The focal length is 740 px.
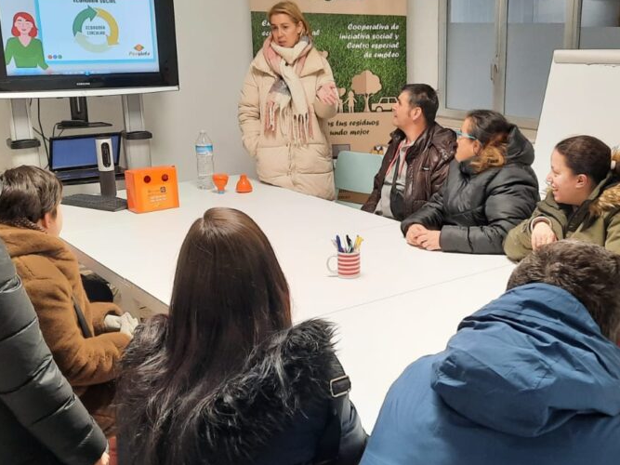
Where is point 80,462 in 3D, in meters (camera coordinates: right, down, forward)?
(-0.47, 0.48, 1.58)

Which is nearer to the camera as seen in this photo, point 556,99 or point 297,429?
point 297,429

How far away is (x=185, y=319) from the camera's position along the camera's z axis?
1.30 metres

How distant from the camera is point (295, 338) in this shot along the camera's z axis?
1223mm

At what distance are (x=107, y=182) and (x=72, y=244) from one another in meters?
0.82

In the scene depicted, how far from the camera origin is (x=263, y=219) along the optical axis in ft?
10.9

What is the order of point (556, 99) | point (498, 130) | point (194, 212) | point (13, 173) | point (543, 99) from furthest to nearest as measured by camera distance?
point (543, 99), point (556, 99), point (194, 212), point (498, 130), point (13, 173)

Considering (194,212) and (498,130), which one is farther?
(194,212)

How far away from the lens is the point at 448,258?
8.87 feet

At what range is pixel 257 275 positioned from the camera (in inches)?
51.0

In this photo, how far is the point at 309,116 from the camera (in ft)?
15.3

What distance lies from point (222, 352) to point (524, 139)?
2.11 m

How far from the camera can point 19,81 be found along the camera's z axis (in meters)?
4.24

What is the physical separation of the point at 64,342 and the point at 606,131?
3175mm

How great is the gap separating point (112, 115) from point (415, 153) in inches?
95.9

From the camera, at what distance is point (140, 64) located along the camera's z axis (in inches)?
181

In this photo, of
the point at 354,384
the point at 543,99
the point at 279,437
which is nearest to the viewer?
the point at 279,437

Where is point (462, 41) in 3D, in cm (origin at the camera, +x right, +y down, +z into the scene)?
(116, -146, 558)

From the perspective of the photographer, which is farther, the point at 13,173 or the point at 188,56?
the point at 188,56

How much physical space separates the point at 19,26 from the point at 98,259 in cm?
203

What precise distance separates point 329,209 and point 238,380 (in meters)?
2.37

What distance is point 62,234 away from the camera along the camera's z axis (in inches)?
125

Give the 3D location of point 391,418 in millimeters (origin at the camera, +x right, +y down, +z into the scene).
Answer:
(120, 272, 1074)
